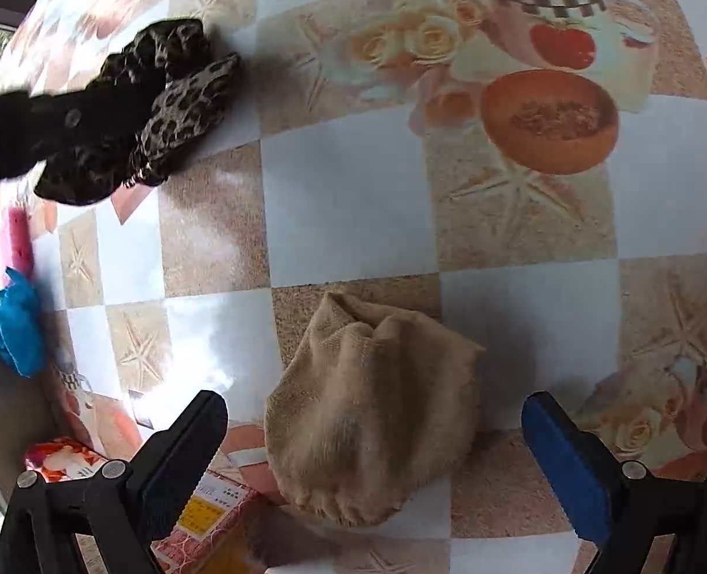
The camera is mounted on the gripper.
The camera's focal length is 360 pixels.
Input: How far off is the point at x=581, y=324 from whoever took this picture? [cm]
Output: 10.9 cm.
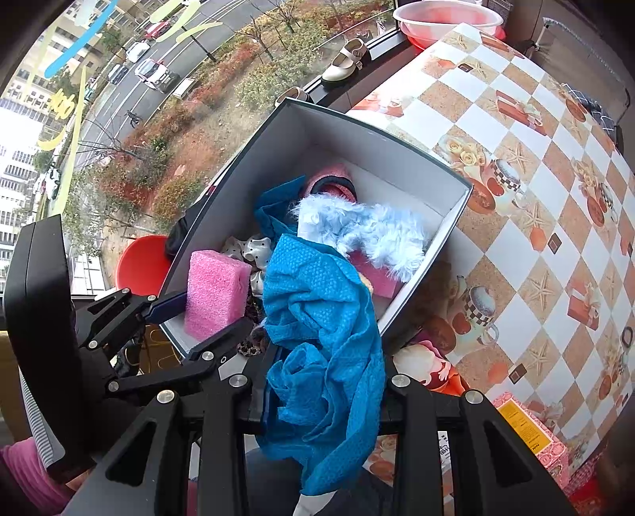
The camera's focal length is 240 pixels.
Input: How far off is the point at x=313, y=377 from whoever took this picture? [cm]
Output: 7.0 cm.
